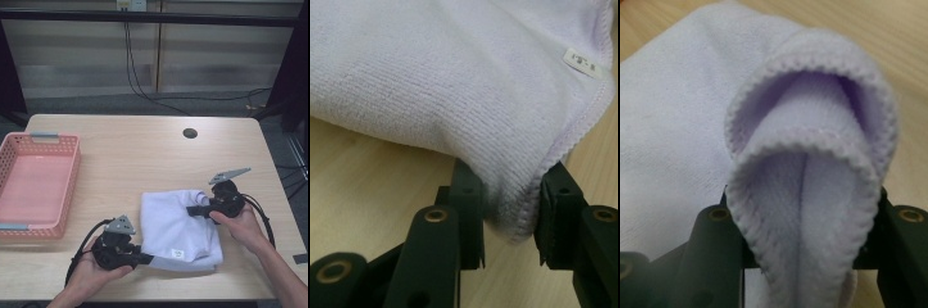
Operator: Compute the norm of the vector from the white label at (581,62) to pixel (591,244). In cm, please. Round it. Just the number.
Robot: 15
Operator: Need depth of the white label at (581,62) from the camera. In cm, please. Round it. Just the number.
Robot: 18
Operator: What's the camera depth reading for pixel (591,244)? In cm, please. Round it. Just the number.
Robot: 6
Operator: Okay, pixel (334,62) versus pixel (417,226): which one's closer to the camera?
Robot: pixel (417,226)
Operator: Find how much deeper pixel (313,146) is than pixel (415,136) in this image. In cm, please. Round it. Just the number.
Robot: 4
